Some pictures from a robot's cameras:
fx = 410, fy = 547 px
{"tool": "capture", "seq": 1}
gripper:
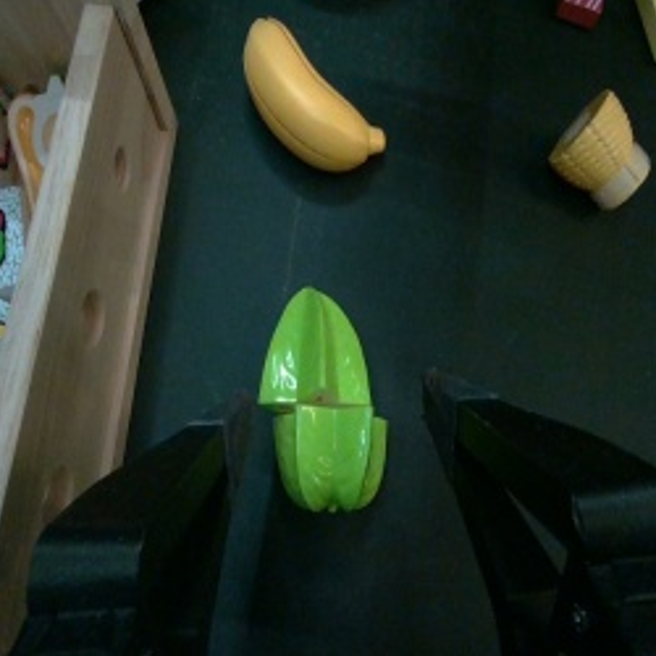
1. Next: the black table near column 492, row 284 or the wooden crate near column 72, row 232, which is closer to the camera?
the wooden crate
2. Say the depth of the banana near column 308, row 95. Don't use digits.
nineteen centimetres
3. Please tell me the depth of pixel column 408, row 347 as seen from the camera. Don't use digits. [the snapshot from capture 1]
nineteen centimetres
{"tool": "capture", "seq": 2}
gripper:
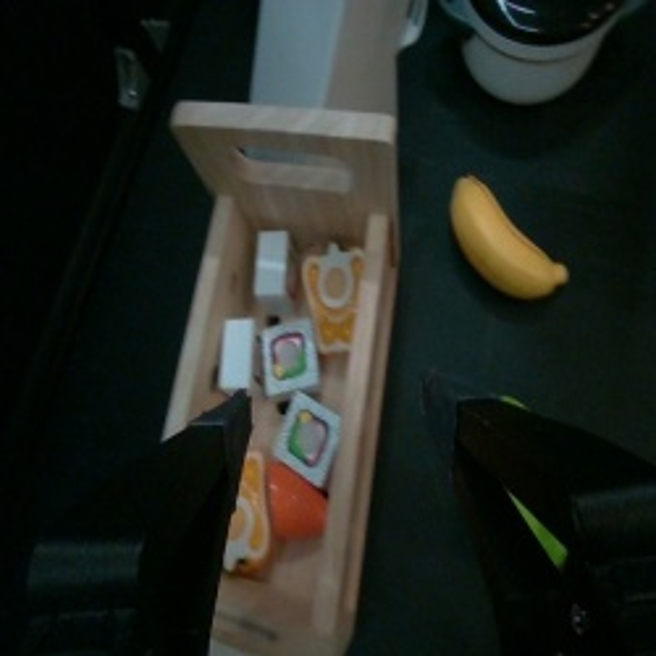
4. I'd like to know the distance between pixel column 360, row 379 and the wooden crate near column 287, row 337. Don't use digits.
seven centimetres
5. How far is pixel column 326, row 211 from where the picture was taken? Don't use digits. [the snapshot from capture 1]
twenty centimetres
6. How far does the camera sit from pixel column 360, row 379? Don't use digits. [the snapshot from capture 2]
twenty-two centimetres
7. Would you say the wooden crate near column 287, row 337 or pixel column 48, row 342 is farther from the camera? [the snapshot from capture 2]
pixel column 48, row 342
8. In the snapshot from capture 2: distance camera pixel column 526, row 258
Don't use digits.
twenty-six centimetres
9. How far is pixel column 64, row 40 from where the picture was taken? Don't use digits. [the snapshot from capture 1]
seventeen centimetres
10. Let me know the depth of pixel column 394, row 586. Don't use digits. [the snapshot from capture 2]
twenty-five centimetres
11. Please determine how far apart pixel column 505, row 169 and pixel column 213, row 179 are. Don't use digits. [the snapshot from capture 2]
twenty centimetres
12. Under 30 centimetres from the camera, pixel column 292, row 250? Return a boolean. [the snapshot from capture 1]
true
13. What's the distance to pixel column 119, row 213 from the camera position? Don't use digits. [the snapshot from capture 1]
sixteen centimetres
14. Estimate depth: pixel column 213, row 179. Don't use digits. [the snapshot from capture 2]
twenty-five centimetres
